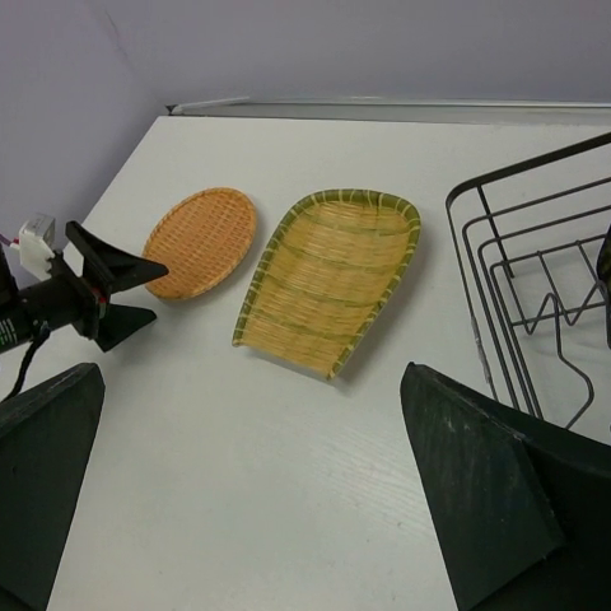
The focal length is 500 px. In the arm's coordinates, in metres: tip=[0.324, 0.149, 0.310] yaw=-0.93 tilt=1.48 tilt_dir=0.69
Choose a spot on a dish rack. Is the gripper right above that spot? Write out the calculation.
Dish rack: pixel (528, 222)
Where the gripper would land: (440, 542)
Offset right in the image: about 0.137 m
Offset up in the image: about 0.266 m
Image right, in the arm's axes = (cos(yaw), sin(yaw)) = (cos(-0.93), sin(-0.93)) = (0.598, -0.802)
Image up, in the arm's axes = (-sin(yaw), cos(yaw)) = (0.802, 0.598)
Move = offset right * image right + offset up * image up = 0.137 * (0.598, -0.802) + 0.266 * (0.802, 0.598) = (0.295, 0.049) m
New position = tip + move = (0.324, 0.149) + (0.295, 0.049) = (0.619, 0.198) m
Length of the move = sqrt(0.295^2 + 0.049^2) = 0.299 m
Lined up (within 0.02 m)? 0.299 >= 0.02, so no
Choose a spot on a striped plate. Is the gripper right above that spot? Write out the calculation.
Striped plate: pixel (339, 251)
Where the gripper would land: (440, 542)
Offset right in the image: about -0.045 m
Offset up in the image: about 0.294 m
Image right, in the arm's axes = (cos(yaw), sin(yaw)) = (cos(-0.93), sin(-0.93)) = (0.598, -0.802)
Image up, in the arm's axes = (-sin(yaw), cos(yaw)) = (0.802, 0.598)
Move = offset right * image right + offset up * image up = -0.045 * (0.598, -0.802) + 0.294 * (0.802, 0.598) = (0.209, 0.212) m
New position = tip + move = (0.324, 0.149) + (0.209, 0.212) = (0.533, 0.361) m
Length of the move = sqrt(0.209^2 + 0.212^2) = 0.298 m
Lined up (within 0.02 m)? 0.298 >= 0.02, so no
